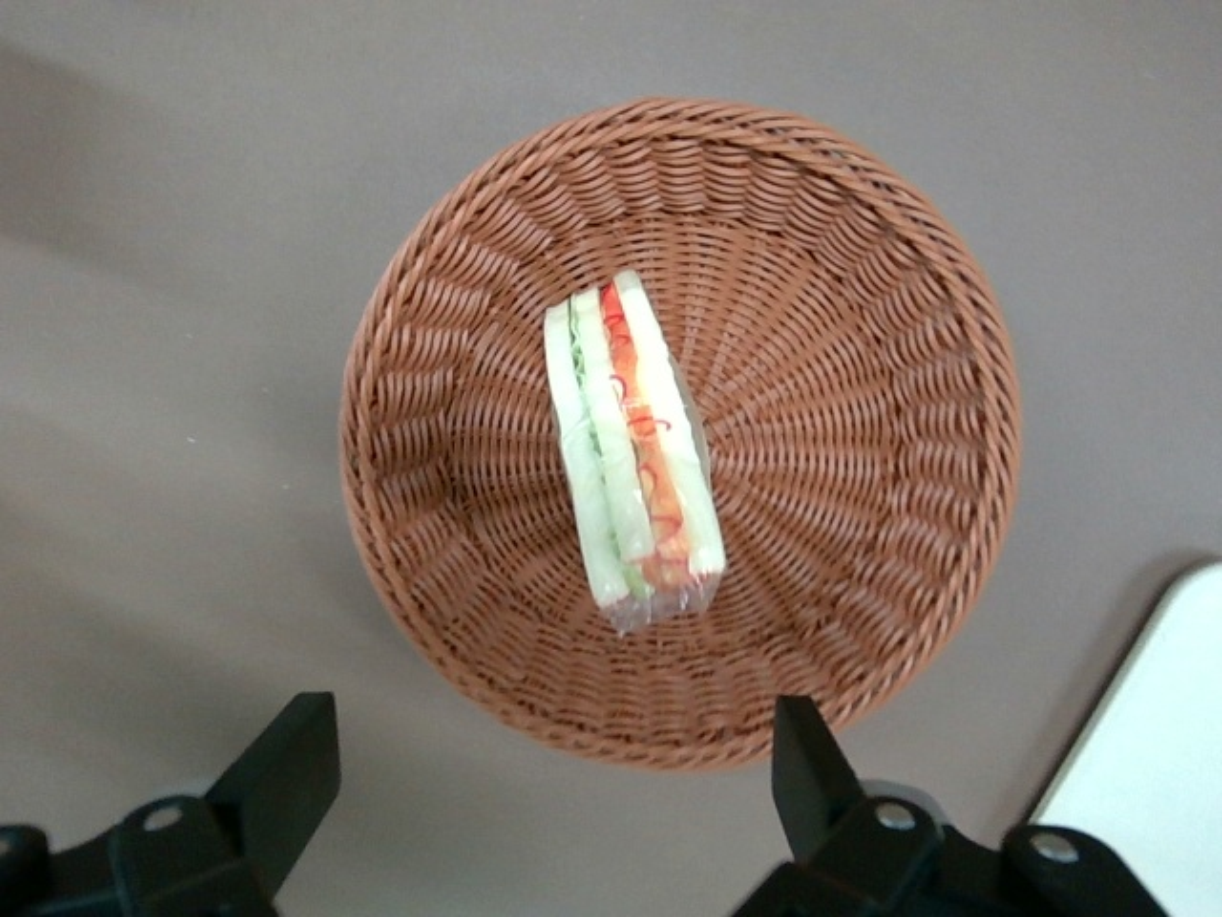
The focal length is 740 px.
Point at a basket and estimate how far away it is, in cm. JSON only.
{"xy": [869, 409], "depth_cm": 35.3}
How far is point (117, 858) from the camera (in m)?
0.10
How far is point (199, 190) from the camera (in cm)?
35.6
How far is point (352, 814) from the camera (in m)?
0.41
